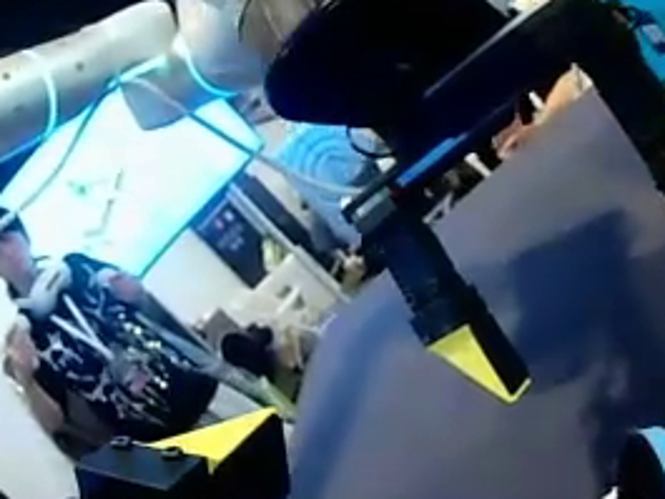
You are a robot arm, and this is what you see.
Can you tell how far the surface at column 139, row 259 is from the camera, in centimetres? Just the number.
189.8

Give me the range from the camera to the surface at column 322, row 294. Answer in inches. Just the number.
185.6

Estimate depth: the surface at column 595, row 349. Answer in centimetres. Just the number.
29.9

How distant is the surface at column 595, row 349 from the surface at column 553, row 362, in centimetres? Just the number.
3.7

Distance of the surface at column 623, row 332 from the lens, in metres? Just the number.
0.288

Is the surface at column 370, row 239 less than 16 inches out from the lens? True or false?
True

